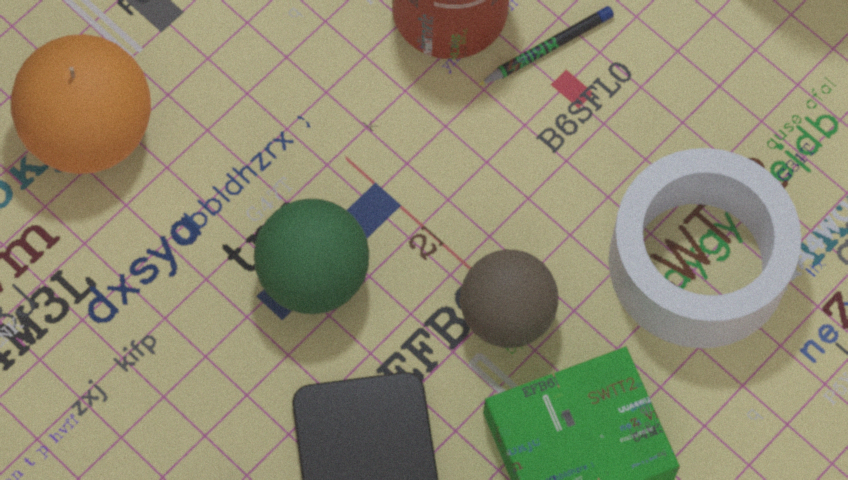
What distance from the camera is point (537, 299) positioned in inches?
53.29

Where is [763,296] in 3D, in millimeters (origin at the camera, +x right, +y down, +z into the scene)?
(193, 32, 1360)

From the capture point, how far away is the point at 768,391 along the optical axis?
1.390 metres

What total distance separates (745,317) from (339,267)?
0.761ft

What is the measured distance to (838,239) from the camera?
1.425m

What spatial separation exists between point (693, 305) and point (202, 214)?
11.67 inches

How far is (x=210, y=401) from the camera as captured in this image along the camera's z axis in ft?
4.532

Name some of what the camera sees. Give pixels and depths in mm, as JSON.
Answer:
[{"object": "ball", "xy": [509, 298], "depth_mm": 1349}]

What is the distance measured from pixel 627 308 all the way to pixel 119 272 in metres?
0.299

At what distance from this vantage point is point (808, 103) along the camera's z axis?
1.458 metres

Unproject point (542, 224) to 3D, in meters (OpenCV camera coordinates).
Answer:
(0.070, -0.009, 1.425)

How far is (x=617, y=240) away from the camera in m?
1.371

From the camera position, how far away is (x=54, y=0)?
1.474 meters

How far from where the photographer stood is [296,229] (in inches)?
53.17

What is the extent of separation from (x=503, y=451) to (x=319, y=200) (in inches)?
6.98
